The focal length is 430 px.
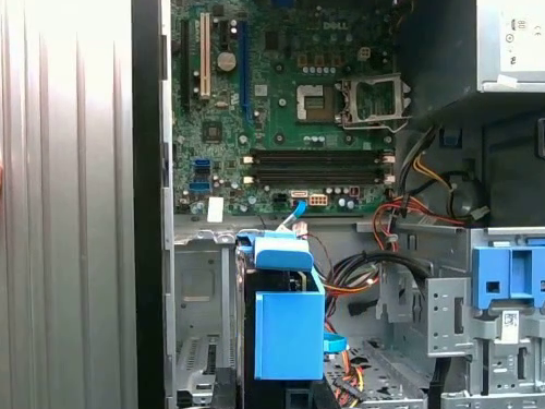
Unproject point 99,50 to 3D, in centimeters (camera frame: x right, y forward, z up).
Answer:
(-18.9, 46.3, 16.8)

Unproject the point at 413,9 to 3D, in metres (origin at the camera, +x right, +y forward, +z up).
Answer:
(0.141, 0.447, 0.196)

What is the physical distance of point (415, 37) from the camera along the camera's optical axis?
1.449 ft

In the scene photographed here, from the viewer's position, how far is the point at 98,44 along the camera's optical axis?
18.25 inches

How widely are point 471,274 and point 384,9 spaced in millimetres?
299

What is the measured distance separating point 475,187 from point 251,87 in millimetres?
273

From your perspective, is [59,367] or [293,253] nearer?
[293,253]

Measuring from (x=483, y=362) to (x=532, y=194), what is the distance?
0.17m

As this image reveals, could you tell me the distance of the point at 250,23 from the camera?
18.27 inches

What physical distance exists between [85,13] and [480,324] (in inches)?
19.21

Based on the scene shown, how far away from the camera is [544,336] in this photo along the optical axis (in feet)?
1.10

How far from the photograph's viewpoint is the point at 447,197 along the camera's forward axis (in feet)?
1.64

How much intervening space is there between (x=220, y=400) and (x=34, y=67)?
45.8cm

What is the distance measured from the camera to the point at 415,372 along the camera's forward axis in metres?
0.41

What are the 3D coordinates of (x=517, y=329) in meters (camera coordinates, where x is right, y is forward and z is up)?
(0.188, 0.339, -0.097)

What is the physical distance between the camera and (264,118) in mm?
464

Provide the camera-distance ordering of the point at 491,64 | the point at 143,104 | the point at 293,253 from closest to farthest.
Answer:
the point at 293,253, the point at 143,104, the point at 491,64

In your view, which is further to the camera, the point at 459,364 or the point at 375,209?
the point at 375,209

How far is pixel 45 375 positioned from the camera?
450 mm

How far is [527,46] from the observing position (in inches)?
13.67

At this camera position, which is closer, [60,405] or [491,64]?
[491,64]

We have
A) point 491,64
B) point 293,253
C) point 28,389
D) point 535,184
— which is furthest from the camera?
point 28,389

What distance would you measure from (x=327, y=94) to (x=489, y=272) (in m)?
0.24
